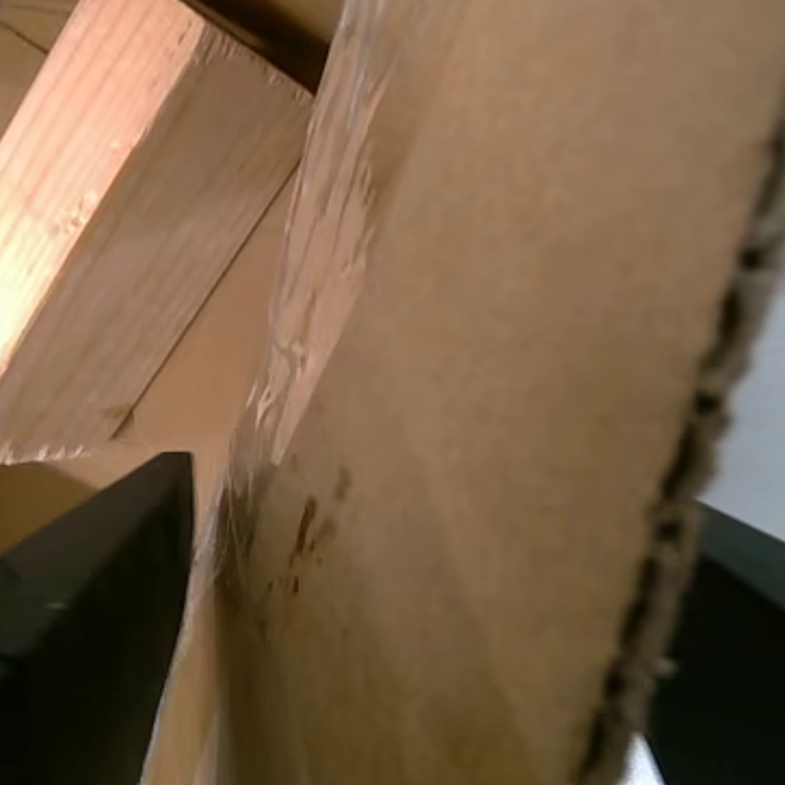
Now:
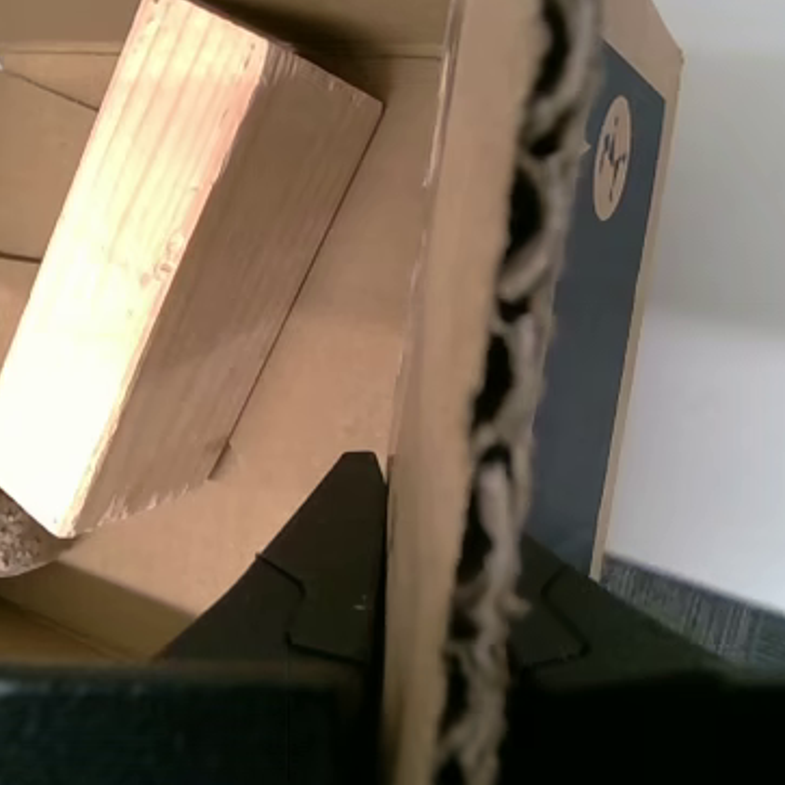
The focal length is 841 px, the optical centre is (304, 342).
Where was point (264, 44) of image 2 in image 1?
[202, 23]
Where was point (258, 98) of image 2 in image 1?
[188, 73]
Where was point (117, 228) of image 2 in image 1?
[39, 177]
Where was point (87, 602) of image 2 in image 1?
out of view
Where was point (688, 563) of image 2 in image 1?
hidden
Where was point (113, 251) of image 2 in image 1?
[31, 199]
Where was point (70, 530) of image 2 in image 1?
out of view
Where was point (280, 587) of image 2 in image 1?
on the gripper
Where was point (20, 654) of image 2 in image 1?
out of view
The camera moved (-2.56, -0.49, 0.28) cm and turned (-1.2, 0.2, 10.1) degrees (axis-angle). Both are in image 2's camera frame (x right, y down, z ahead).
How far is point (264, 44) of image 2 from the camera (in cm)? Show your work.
In image 1: (202, 23)
Lens distortion: small
Without the rotation = (202, 23) rotated by (1.2, -0.2, -10.1) degrees = (142, 26)
Disparity in x = 142 - 264 = -122 px
Pixels from centre = 142 - 304 = -162 px
Depth = (focal length * move right - pixels from centre * move ahead) / disparity = (841 * (-2.56) - (-162) * 0.28) / (-122) = (-2152.96 - (-45.36)) / (-122) = -2107.6 / (-122) = 17.3 cm
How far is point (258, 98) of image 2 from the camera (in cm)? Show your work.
In image 1: (188, 73)
Lens distortion: small
Without the rotation = (188, 73) rotated by (1.2, -0.2, -10.1) degrees = (137, 78)
Disparity in x = 137 - 258 = -121 px
Pixels from centre = 137 - 304 = -167 px
Depth = (focal length * move right - pixels from centre * move ahead) / disparity = (841 * (-2.56) - (-167) * 0.28) / (-121) = (-2152.96 - (-46.76)) / (-121) = -2106.2 / (-121) = 17.4 cm
